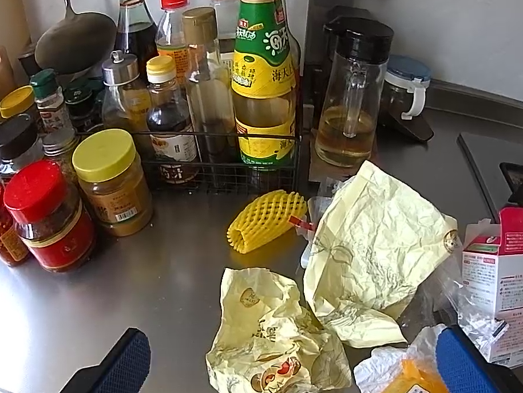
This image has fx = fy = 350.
the oil pitcher width, estimated (centimetres): 6.4
the lidded jar depth estimate (centimetres): 49.8
the oil pitcher or the upright red-and-white carton farther away: oil pitcher
